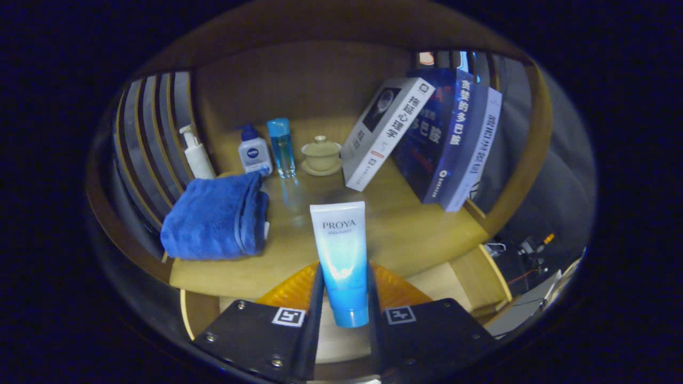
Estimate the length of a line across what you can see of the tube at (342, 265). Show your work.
Physical span: about 3.6 cm
Endpoints: (321, 267), (367, 263)
Apparent span = sqrt((367 - 321)^2 + (267 - 263)^2) = 46 px
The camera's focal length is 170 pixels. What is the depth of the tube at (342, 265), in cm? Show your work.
Depth = focal length * physical span / apparent span = 170 * 3.6 / 46 = 13.3 cm
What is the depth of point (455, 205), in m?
0.26
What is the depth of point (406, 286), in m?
0.10
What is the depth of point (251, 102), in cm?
27.4
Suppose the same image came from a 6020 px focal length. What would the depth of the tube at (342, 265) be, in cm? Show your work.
Depth = focal length * physical span / apparent span = 6020 * 3.6 / 46 = 471.1 cm
